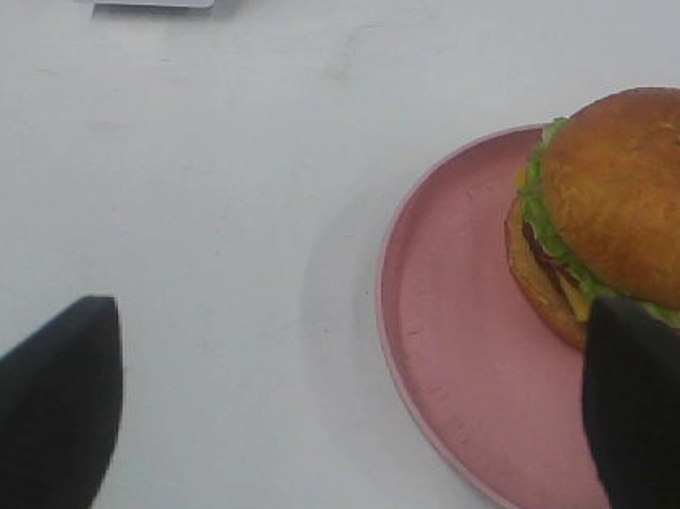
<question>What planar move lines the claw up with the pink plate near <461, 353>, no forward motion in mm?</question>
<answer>Right: 52 mm, down: 148 mm</answer>
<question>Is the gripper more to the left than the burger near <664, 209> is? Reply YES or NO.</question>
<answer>YES</answer>
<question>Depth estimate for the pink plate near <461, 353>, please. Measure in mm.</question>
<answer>368 mm</answer>
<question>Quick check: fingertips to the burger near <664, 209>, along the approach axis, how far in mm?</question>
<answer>173 mm</answer>
